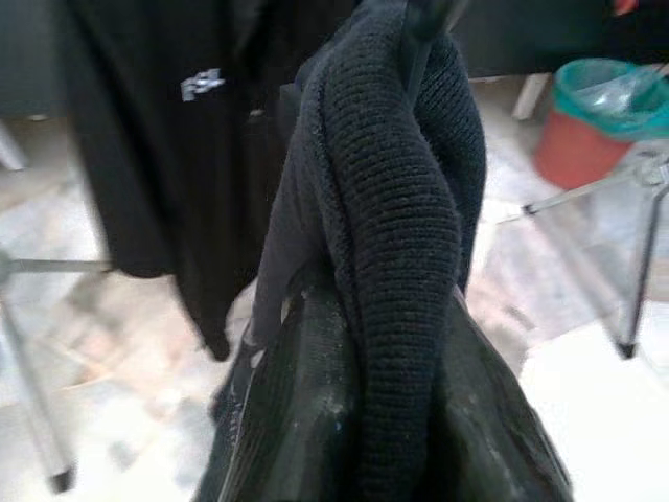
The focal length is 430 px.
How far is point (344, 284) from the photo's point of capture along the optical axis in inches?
2.52

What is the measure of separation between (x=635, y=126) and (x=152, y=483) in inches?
46.05

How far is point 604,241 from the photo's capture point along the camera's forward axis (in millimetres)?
1027

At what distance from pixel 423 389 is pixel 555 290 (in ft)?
3.28

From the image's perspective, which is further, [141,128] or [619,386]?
[619,386]

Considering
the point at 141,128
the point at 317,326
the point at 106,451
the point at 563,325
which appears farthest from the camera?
the point at 563,325

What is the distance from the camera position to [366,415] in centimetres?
5.5

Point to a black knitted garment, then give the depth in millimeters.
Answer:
(392,209), 59 millimeters

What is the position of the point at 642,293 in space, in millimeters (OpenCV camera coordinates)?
(583, 80, 803)

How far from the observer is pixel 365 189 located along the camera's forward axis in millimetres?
61

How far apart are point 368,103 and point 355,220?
0.02 metres

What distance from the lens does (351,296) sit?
6.3cm

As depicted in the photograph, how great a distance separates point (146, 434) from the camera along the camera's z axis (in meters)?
0.73

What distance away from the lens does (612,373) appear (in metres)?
0.83

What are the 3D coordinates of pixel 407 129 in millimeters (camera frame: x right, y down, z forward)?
(10, -18, 62)

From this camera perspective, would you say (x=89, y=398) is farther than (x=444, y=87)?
Yes

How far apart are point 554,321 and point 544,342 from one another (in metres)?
0.06

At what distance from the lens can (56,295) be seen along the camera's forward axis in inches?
34.99
